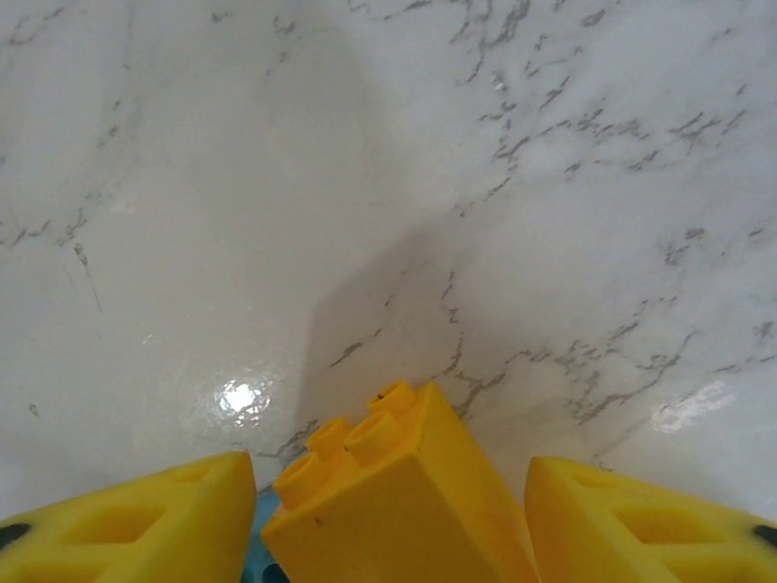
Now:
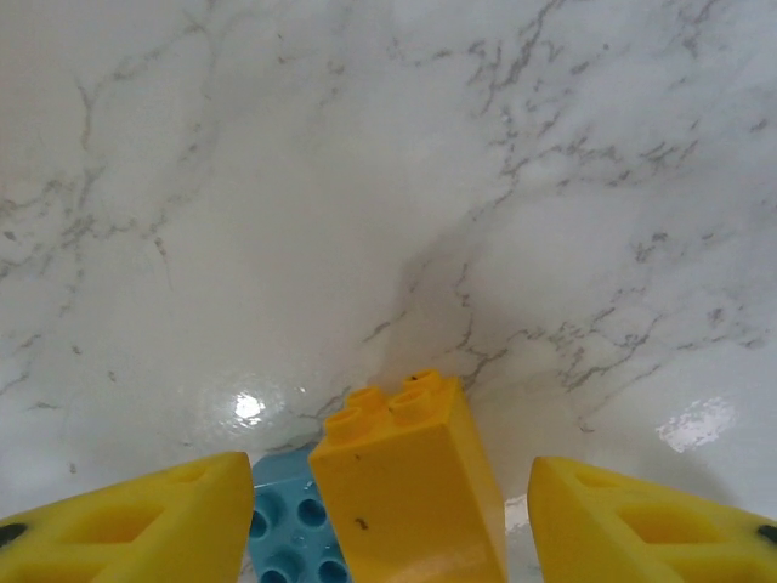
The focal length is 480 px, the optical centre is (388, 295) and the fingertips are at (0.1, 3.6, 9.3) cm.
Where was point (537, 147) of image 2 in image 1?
[540, 122]
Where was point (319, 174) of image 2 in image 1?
[270, 160]
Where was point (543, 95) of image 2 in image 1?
[547, 54]
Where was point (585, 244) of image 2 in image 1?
[601, 244]
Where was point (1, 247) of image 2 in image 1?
out of view
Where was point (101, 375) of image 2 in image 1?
[21, 410]
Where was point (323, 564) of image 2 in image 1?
out of view
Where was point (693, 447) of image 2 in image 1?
[727, 480]
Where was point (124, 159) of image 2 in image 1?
[29, 146]
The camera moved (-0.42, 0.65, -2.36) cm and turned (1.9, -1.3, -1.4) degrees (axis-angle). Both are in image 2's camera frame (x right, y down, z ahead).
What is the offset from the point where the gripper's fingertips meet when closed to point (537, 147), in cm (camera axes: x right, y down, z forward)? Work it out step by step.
In image 1: (540, 122)
Lens distortion: small
Corrected for the turn = (540, 122) rotated by (-1.9, 1.3, 1.4) degrees = (554, 142)
Disparity in x = 554 - 537 = 17 px
Pixels from centre = 554 - 388 = 166 px
Depth = (focal length * move right - pixels from centre * move ahead) / disparity = (480 * (-0.42) - 166 * (-2.36)) / 17 = (-201.6 - (-391.76)) / 17 = 190.16 / 17 = 11.2 cm
Right of the camera = (x - centre x) * depth / focal length = (537 - 388) * 11.2 / 480 = 3.5 cm
Down from the camera = (y - centre y) * depth / focal length = (147 - 295) * 11.2 / 480 = -3.5 cm
Offset = (right, down, depth) - fingertips = (3.5, -3.5, 11.2) - (0.1, 3.6, 9.3) = (3.4, -7.1, 1.9) cm
If I closed now, would that point be between the fingertips? no
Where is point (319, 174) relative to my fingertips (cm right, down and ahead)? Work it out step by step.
In image 1: (270, 160)
Lens distortion: small
Corrected for the turn = (270, 160) rotated by (-1.9, 1.3, 1.4) degrees = (286, 175)
Disparity in x = 286 - 319 = -33 px
Pixels from centre = 286 - 388 = -102 px
Depth = (focal length * move right - pixels from centre * move ahead) / disparity = (480 * (-0.42) - (-102) * (-2.36)) / (-33) = (-201.6 - 240.72) / (-33) = -442.32 / (-33) = 13.4 cm
Right of the camera = (x - centre x) * depth / focal length = (319 - 388) * 13.4 / 480 = -1.9 cm
Down from the camera = (y - centre y) * depth / focal length = (174 - 295) * 13.4 / 480 = -3.4 cm
Offset = (right, down, depth) - fingertips = (-1.9, -3.4, 13.4) - (0.1, 3.6, 9.3) = (-2.0, -7.0, 4.1) cm
If I closed now, would that point be between the fingertips? no
